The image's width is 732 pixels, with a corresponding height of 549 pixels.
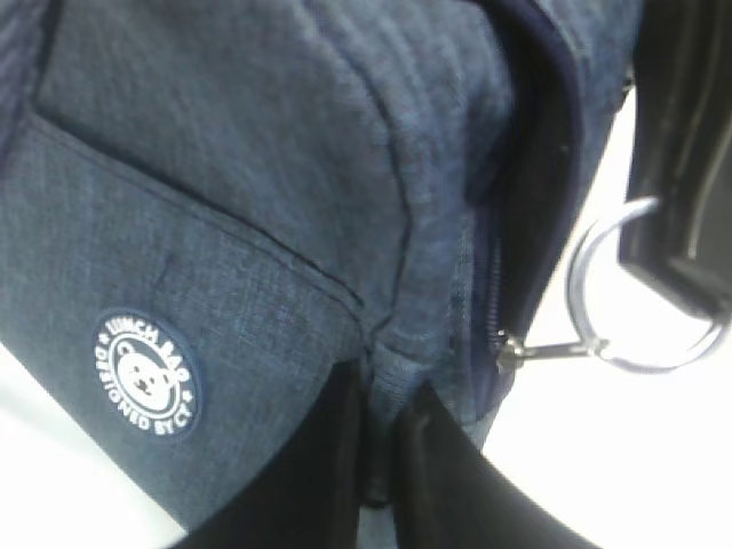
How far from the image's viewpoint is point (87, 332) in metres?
0.143

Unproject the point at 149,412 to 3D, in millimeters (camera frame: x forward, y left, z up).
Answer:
(140, 53, -39)

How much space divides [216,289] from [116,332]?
0.112 ft

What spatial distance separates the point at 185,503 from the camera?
0.142 m

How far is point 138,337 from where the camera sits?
0.135m

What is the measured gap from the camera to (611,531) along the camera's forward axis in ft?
0.701

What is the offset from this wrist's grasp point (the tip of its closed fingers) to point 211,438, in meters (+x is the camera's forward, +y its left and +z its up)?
(0.011, 0.038, -0.011)

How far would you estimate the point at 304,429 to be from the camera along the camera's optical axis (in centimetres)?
9.1

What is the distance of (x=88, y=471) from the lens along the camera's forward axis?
0.210 meters

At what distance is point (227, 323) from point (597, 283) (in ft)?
0.693

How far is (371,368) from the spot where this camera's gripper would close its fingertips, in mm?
22

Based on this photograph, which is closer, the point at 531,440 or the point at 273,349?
the point at 273,349

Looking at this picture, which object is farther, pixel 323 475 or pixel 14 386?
pixel 14 386

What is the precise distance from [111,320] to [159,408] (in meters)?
0.024

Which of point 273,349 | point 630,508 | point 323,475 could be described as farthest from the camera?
point 630,508

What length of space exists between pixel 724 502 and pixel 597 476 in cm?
5.2

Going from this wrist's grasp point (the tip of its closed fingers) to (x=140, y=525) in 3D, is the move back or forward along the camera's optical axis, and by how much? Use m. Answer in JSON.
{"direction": "forward", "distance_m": 0.080}

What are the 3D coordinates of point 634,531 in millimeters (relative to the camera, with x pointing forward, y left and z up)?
(214, -101, -104)

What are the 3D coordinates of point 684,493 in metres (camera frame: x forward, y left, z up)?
(0.225, -0.126, -0.094)

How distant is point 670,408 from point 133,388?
219 millimetres

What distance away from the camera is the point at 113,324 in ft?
0.454

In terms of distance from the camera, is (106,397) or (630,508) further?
(630,508)

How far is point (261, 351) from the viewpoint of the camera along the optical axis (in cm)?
12.0

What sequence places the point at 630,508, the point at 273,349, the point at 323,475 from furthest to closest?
the point at 630,508
the point at 273,349
the point at 323,475

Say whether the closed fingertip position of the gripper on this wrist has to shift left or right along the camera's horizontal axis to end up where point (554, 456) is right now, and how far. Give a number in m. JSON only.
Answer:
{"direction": "right", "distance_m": 0.073}

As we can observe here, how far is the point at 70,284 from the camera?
0.143 metres
